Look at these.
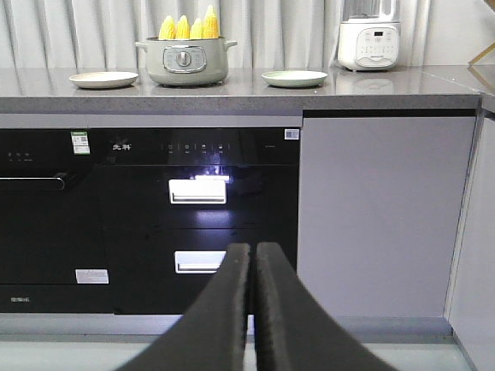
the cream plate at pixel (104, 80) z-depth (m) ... 1.26
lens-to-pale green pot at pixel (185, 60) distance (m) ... 1.25
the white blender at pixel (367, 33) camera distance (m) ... 1.44
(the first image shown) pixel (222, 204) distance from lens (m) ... 1.26
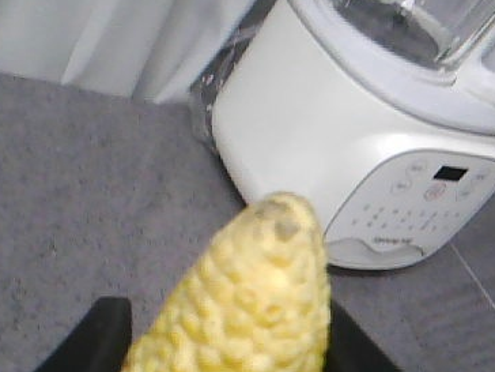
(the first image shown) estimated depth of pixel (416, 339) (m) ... 1.42
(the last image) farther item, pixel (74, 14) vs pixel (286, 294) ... pixel (74, 14)
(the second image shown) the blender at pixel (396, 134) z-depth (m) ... 0.48
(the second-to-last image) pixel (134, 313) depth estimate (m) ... 1.42
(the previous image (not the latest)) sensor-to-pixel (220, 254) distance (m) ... 1.33
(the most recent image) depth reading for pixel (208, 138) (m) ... 0.62
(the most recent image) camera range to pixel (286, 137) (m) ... 0.52
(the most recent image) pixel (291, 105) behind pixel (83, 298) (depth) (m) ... 0.08
